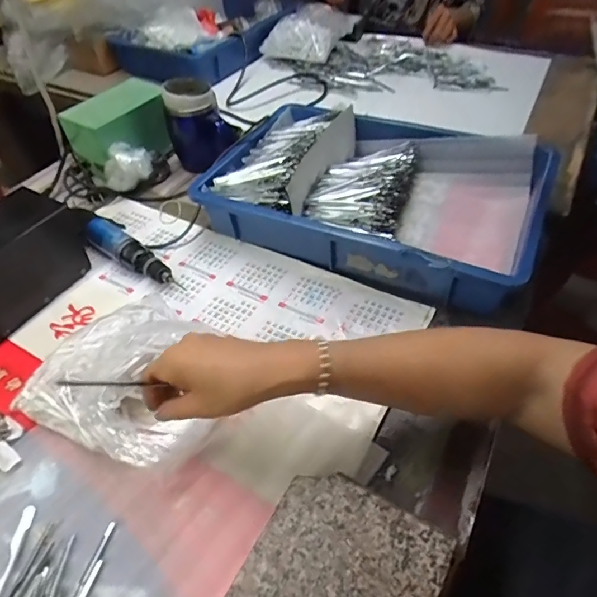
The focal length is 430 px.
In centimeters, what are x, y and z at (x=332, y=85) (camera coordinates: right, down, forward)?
(7.7, -47.8, 96.9)

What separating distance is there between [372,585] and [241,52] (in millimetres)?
1065

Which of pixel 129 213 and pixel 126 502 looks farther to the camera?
pixel 129 213

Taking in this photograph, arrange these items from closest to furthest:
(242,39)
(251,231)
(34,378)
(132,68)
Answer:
1. (34,378)
2. (251,231)
3. (242,39)
4. (132,68)

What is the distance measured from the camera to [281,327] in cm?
51.8

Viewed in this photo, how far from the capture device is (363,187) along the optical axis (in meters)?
0.56

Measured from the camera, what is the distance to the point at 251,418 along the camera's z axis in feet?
1.39

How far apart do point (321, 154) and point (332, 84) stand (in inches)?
17.16

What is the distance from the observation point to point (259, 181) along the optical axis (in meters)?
0.59

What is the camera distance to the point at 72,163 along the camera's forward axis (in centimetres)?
73.2

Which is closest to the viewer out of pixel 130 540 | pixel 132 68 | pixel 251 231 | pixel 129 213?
pixel 130 540

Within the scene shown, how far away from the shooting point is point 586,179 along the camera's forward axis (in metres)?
0.74

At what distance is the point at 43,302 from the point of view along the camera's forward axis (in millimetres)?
555

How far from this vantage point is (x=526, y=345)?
32.1 centimetres

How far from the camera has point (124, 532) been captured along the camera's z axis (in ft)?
1.22

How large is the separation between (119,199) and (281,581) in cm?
61.8

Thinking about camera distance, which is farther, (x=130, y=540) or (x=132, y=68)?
(x=132, y=68)

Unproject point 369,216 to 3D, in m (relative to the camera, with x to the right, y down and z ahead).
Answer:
(0.087, -0.101, 0.530)

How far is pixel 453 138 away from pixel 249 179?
307 mm

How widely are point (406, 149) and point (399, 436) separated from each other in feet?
1.50

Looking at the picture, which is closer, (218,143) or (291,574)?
(291,574)

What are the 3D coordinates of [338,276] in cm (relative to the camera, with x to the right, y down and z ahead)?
(5.2, -2.8, 55.6)

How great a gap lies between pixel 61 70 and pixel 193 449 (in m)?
1.12
